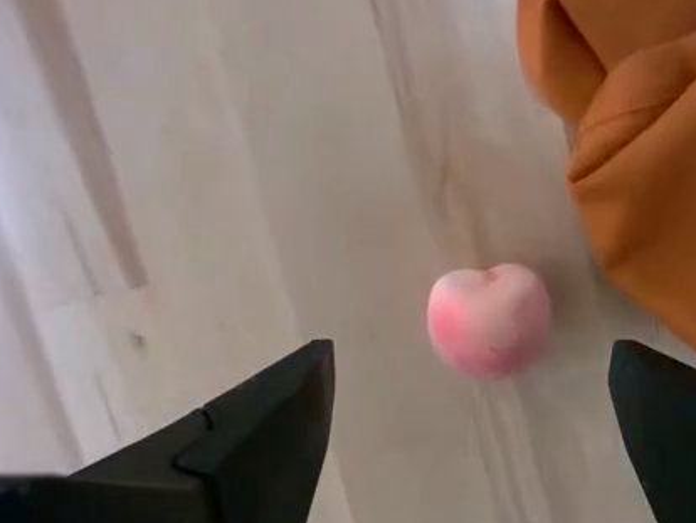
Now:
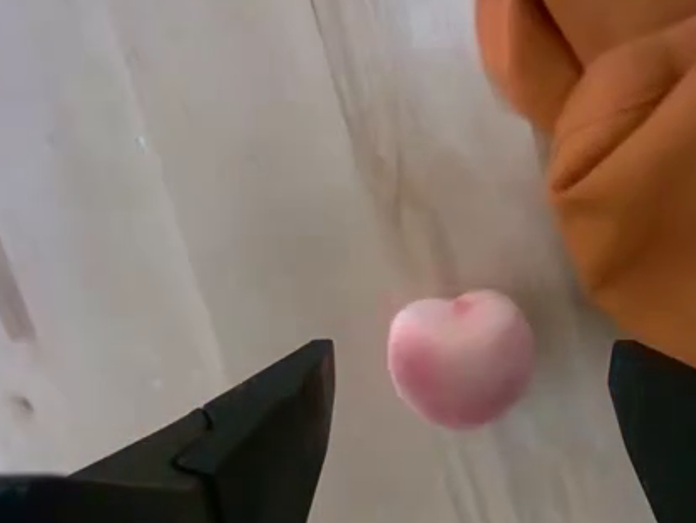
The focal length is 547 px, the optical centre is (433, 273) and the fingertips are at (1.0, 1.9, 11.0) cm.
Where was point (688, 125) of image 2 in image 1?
out of view
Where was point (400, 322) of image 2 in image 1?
[438, 289]
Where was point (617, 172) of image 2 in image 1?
[628, 166]
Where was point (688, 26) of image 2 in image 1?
out of view
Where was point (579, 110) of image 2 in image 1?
[597, 110]
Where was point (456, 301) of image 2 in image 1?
[486, 273]
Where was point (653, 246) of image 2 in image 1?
[662, 231]
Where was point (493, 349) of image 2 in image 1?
[516, 316]
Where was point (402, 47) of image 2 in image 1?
[452, 47]
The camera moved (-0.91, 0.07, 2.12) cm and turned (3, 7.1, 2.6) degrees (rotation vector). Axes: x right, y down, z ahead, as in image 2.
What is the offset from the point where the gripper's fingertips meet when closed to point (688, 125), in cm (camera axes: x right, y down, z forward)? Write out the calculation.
Same point in image 1: out of view, so can't triangulate
Depth by eye ≈ 11.1 cm
Right of the camera = (x - centre x) · depth / focal length = (688 - 433) · 11.1 / 547 = 5.2 cm
Down from the camera = (y - centre y) · depth / focal length = (125 - 273) · 11.1 / 547 = -3.0 cm
From the fingertips = (right, down, depth) - fingertips = (5.2, -3.0, 11.1) - (1.0, 1.9, 11.0) = (4.2, -4.9, 0.1) cm
Would closing now pinch that exact spot? no
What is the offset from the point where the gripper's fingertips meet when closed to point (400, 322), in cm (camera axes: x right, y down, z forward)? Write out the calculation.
Same point in image 1: (438, 289)
Lens distortion: small
Without the rotation = (438, 289) rotated by (-3, -7.1, -2.6) degrees = (371, 319)
Shift in x = 371 - 400 = -29 px
Pixels from centre = 371 - 433 = -62 px
Depth = (focal length · move right - pixels from centre · move ahead) / shift = (547 · (-0.91) - (-62) · 2.12) / (-29) = (-497.77 - (-131.44)) / (-29) = -366.33 / (-29) = 12.6 cm
Right of the camera = (x - centre x) · depth / focal length = (400 - 433) · 12.6 / 547 = -0.8 cm
Down from the camera = (y - centre y) · depth / focal length = (322 - 273) · 12.6 / 547 = 1.1 cm
From the fingertips = (right, down, depth) - fingertips = (-0.8, 1.1, 12.6) - (1.0, 1.9, 11.0) = (-1.8, -0.8, 1.6) cm
Would closing now pinch that exact spot? no
